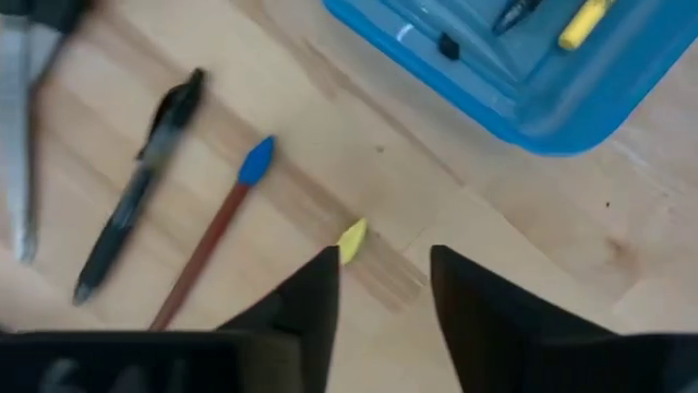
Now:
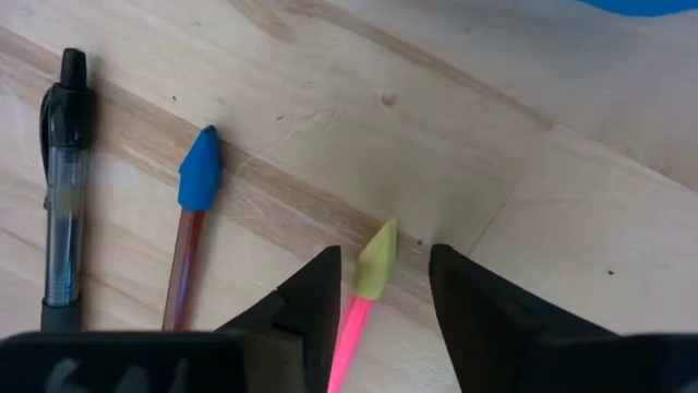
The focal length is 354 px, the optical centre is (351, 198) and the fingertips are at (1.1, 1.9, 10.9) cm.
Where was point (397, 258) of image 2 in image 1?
[364, 241]
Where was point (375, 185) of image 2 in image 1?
[359, 194]
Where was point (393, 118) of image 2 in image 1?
[380, 159]
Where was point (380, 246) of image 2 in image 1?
[358, 228]
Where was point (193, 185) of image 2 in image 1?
[251, 168]
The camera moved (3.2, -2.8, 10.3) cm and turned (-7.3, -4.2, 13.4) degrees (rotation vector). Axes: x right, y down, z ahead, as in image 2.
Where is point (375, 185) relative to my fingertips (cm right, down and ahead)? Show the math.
In image 1: (359, 194)
Lens distortion: small
With the camera's turn undone = (359, 194) rotated by (7.3, 4.2, -13.4) degrees = (379, 144)
Disparity in y = 144 - 185 = -41 px
Pixels from centre = 144 - 198 = -54 px
Depth = (focal length × move down - pixels from centre × move ahead) / disparity = (354 × (-2.8) - (-54) × 10.3) / (-41) = (-991.2 - (-556.2)) / (-41) = -435 / (-41) = 10.6 cm
Right of the camera = (x - centre x) × depth / focal length = (375 - 351) × 10.6 / 354 = 0.7 cm
Down from the camera = (y - centre y) × depth / focal length = (185 - 198) × 10.6 / 354 = -0.4 cm
Offset = (right, down, depth) - fingertips = (0.7, -0.4, 10.6) - (1.1, 1.9, 10.9) = (-0.4, -2.3, -0.3) cm
If I closed now, would that point be between the fingertips? no
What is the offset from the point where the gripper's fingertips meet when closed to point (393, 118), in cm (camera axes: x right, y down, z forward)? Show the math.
In image 1: (380, 159)
Lens distortion: too large to triangulate
Depth by eye ≈ 10.5 cm
Right of the camera = (x - centre x) × depth / focal length = (393 - 351) × 10.5 / 354 = 1.2 cm
Down from the camera = (y - centre y) × depth / focal length = (118 - 198) × 10.5 / 354 = -2.4 cm
Offset = (right, down, depth) - fingertips = (1.2, -2.4, 10.5) - (1.1, 1.9, 10.9) = (0.1, -4.3, -0.4) cm
If I closed now, would that point be between the fingertips? no
